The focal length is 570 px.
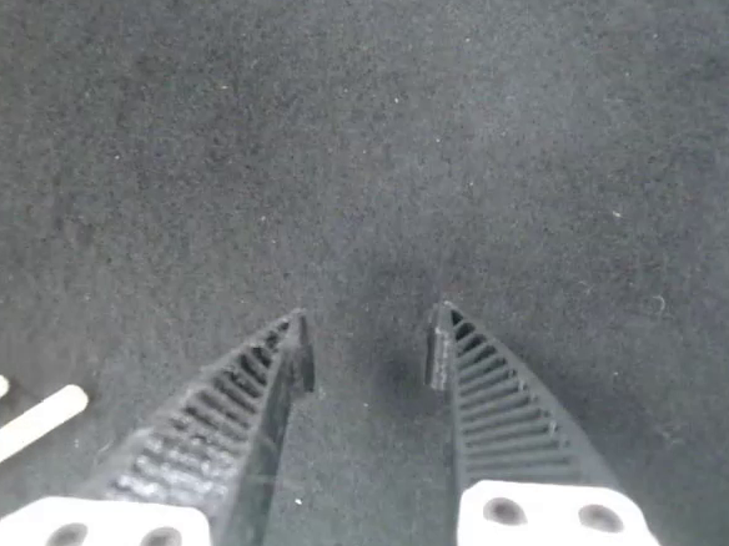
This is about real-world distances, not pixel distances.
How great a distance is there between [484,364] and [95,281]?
4.08 inches

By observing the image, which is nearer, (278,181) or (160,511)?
(160,511)

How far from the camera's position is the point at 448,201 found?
0.147 metres

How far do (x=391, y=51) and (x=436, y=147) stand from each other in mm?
29

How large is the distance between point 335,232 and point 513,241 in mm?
46

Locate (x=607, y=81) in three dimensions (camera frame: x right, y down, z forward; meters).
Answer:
(0.063, -0.050, 0.147)

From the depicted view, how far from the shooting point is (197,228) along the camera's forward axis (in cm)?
15.0

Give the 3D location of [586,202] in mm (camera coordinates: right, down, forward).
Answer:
(56, -18, 145)

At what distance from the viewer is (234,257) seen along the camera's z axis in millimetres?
149

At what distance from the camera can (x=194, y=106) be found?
15.3 centimetres

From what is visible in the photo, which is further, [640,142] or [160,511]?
[640,142]

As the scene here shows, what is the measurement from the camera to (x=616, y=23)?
0.485 ft

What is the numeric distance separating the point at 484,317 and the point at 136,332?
0.090 m

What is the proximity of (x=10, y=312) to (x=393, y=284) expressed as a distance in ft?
0.335

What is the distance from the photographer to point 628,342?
14.1 cm

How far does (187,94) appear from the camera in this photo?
0.153 m

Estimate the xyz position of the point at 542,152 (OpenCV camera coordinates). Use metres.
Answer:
(0.046, -0.031, 0.146)

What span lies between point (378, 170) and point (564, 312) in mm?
59

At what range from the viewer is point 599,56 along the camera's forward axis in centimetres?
14.7

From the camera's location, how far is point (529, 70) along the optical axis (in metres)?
0.148
